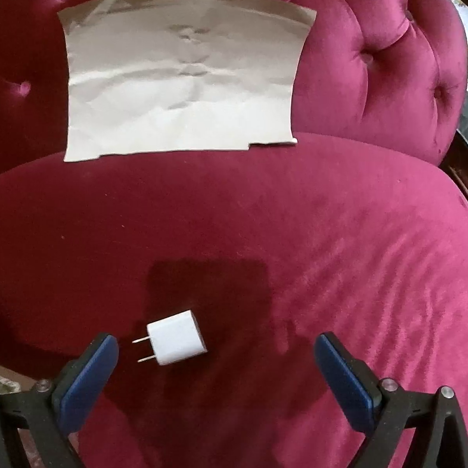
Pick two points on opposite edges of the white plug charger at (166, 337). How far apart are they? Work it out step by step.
True size ≈ 2.7 cm
Edge pixels: (160, 319), (174, 362)
Apparent size = √((174 - 160)² + (362 - 319)²) = 45 px
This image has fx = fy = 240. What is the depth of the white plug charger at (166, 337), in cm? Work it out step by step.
Depth = focal length × true size / apparent size = 240 × 2.7 / 45 = 14.4 cm
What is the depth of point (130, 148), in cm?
25.8
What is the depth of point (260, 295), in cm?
17.4
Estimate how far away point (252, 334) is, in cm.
16.0
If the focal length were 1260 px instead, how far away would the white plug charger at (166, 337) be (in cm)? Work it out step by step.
Depth = focal length × true size / apparent size = 1260 × 2.7 / 45 = 75.6 cm
